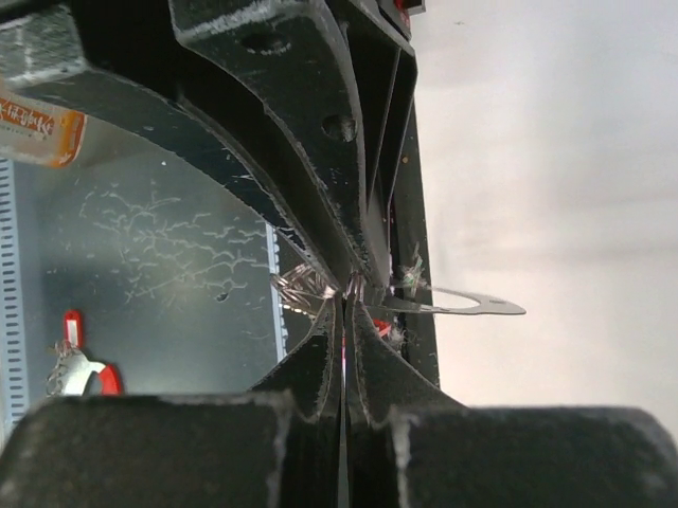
which is deeper the spot at pixel (x=186, y=138) or the spot at pixel (x=632, y=240)
Answer in a sentence.
It's the spot at pixel (x=632, y=240).
Which lies at a shorter distance from the camera: the spot at pixel (x=84, y=221) or the spot at pixel (x=657, y=114)? Answer in a sentence.
The spot at pixel (x=657, y=114) is nearer the lens.
In this image, is the spot at pixel (x=61, y=346) over 30 inches away from the camera? (Y/N)
N
Which of the spot at pixel (x=136, y=285) or the spot at pixel (x=48, y=30) is the shorter distance from the camera? Tell me briefly.
The spot at pixel (x=48, y=30).
Distance, the spot at pixel (x=657, y=114) to the spot at pixel (x=186, y=138) in inches? Tell me briefly.
17.2 inches or so.
